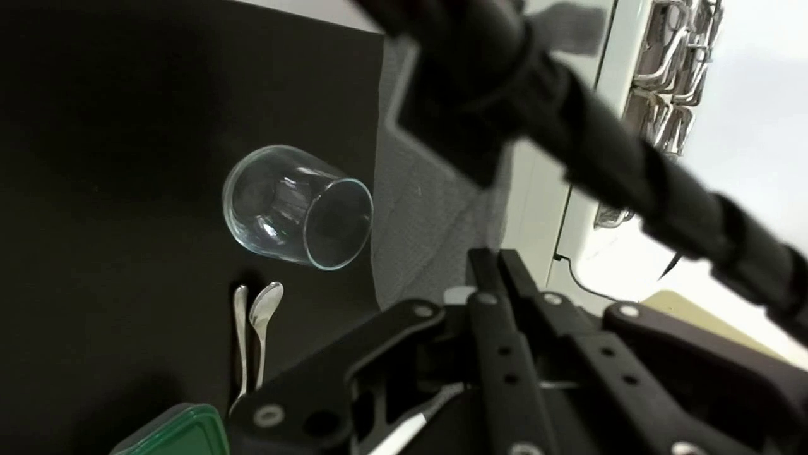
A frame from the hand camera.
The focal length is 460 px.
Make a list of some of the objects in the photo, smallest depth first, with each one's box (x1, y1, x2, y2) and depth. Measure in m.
clear drinking glass: [223, 145, 373, 270], 0.389 m
silver metal spoon: [230, 285, 248, 412], 0.410 m
silver metal spoon: [249, 282, 283, 389], 0.428 m
metal binder clip: [634, 0, 691, 90], 0.714 m
metal binder clip: [631, 88, 673, 148], 0.793 m
metal binder clip: [670, 0, 723, 106], 0.943 m
metal binder clip: [661, 105, 695, 159], 0.990 m

